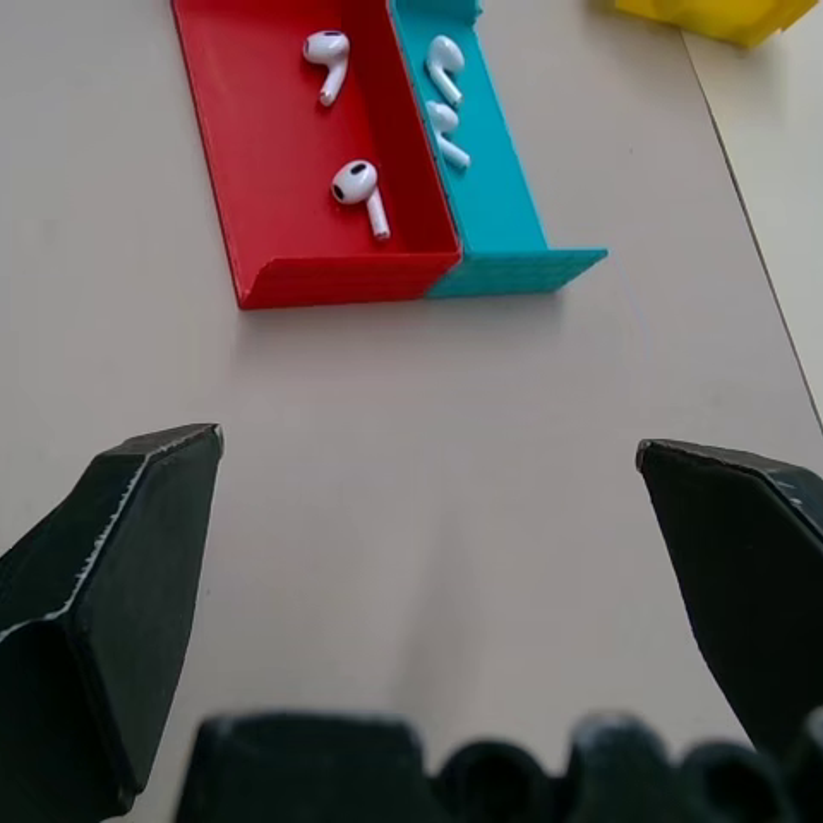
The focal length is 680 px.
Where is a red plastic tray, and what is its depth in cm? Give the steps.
Position in the image: (249, 138)
Edges: (210, 168), (419, 121)
Apparent span = √((419 - 210)² + (168 - 121)²) = 214 px
True span ≈ 7.8 cm
Depth = focal length · true span / apparent span = 680 · 7.8 / 214 = 24.8 cm
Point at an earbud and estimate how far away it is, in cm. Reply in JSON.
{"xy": [355, 180], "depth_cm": 24.7}
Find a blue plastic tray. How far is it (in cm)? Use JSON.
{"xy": [508, 258], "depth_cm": 25.1}
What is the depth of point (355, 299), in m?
0.243
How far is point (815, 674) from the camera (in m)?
0.067
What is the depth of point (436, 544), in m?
0.227
